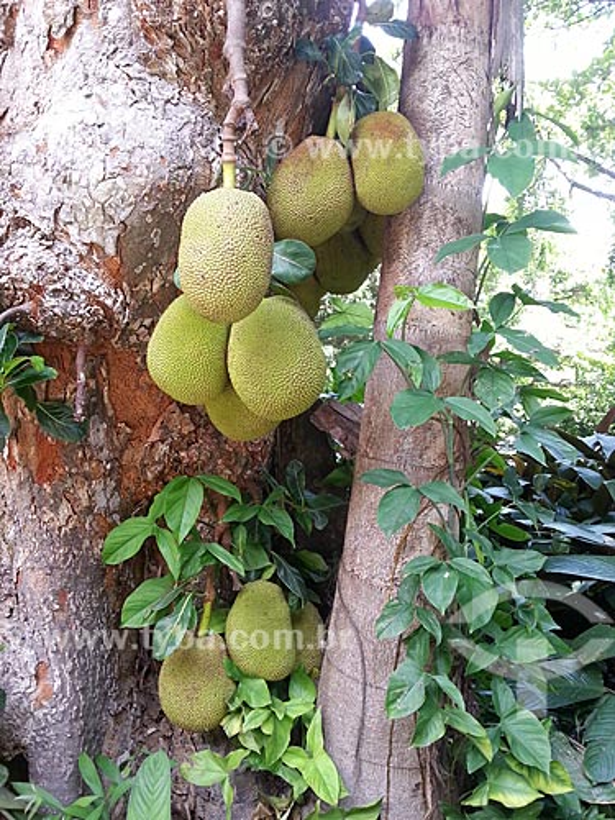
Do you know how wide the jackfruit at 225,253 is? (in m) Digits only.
0.23

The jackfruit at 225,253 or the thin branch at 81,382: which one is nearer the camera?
jackfruit

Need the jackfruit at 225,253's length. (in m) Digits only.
0.33

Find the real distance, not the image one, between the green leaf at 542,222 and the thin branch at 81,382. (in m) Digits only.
1.44

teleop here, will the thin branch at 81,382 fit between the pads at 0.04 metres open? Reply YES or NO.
YES

